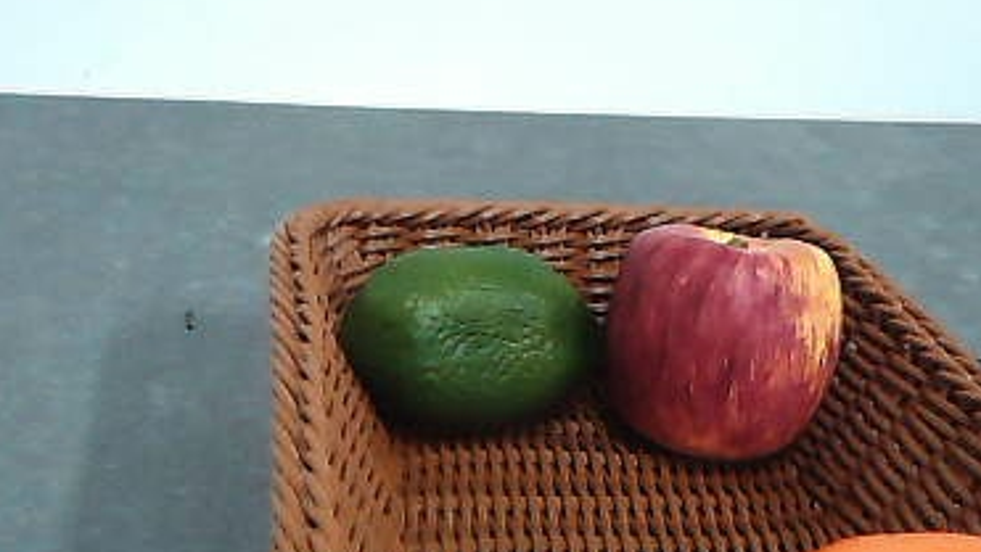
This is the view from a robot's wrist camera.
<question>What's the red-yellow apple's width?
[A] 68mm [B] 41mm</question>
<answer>[A] 68mm</answer>
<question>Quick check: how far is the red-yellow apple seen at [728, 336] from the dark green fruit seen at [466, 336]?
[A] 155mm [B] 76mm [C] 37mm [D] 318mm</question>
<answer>[B] 76mm</answer>
